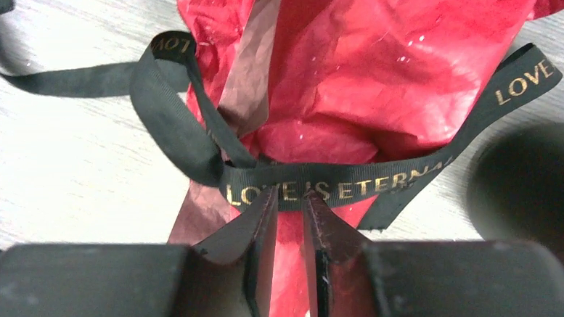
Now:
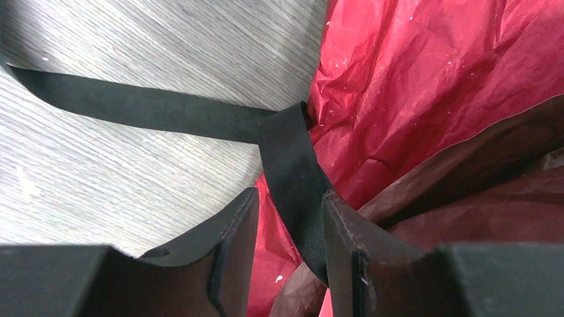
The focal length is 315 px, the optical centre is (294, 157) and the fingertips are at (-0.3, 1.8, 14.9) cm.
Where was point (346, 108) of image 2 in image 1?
[223, 21]
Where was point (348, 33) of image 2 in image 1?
out of view
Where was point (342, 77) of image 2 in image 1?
out of view
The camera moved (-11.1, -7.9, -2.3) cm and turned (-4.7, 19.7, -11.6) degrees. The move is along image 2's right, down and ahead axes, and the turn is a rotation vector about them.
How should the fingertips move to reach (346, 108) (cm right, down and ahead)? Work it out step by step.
Same point in image 1: (223, 21)
Lens distortion: small
Corrected for the turn = (223, 21) rotated by (4.7, -19.7, 11.6) degrees = (128, -59)
Disparity in x = 128 - 346 = -218 px
Pixels from centre = 128 - 294 = -166 px
Depth = (focal length * move right - pixels from centre * move ahead) / disparity = (315 * (-11.1) - (-166) * (-2.3)) / (-218) = (-3496.5 - 381.8) / (-218) = -3878.3 / (-218) = 17.8 cm
Right of the camera = (x - centre x) * depth / focal length = (346 - 294) * 17.8 / 315 = 2.9 cm
Down from the camera = (y - centre y) * depth / focal length = (108 - 157) * 17.8 / 315 = -2.8 cm
Offset = (right, down, depth) - fingertips = (2.9, -2.8, 17.8) - (-0.3, 1.8, 14.9) = (3.2, -4.6, 2.9) cm
Between the fingers? no
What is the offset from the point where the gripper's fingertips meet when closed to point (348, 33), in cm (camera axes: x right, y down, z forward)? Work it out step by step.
Same point in image 1: out of view, so can't triangulate
Depth ≈ 16.1 cm
Right of the camera = (x - centre x) * depth / focal length = (348 - 294) * 16.1 / 315 = 2.8 cm
Down from the camera = (y - centre y) * depth / focal length = (33 - 157) * 16.1 / 315 = -6.3 cm
Offset = (right, down, depth) - fingertips = (2.8, -6.3, 16.1) - (-0.3, 1.8, 14.9) = (3.1, -8.1, 1.2) cm
Between the fingers? no
